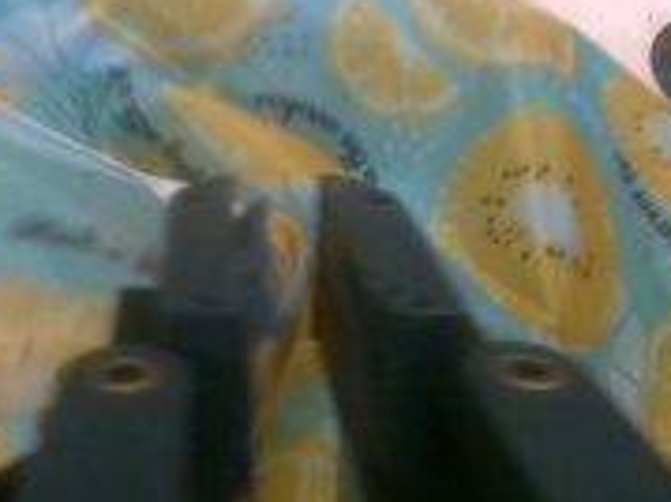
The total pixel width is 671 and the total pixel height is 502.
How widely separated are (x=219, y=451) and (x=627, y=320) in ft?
0.42

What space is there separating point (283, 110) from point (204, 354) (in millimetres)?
113

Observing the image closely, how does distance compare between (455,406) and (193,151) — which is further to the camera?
(193,151)

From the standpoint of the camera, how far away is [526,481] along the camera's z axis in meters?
0.06

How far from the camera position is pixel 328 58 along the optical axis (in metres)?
0.18

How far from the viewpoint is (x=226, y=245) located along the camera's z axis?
0.09 m

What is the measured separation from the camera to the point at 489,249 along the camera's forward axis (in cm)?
16.9

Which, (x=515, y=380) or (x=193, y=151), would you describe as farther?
(x=193, y=151)

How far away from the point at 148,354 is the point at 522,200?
4.59 inches

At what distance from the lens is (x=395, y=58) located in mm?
185

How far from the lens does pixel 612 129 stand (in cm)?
19.9

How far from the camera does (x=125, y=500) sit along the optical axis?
0.176 feet

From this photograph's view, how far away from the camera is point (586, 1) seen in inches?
10.83

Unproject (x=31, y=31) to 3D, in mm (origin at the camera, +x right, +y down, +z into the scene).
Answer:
(-71, -52, 180)

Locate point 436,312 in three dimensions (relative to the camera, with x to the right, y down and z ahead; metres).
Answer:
(0.009, 0.005, 0.076)

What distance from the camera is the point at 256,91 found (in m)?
0.18

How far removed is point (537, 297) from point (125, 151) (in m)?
0.09

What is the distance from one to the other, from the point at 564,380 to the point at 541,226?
0.340 ft

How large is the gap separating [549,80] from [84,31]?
0.348ft

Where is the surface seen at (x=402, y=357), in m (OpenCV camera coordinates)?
(0.006, 0.009, 0.075)

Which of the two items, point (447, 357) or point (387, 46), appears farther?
point (387, 46)
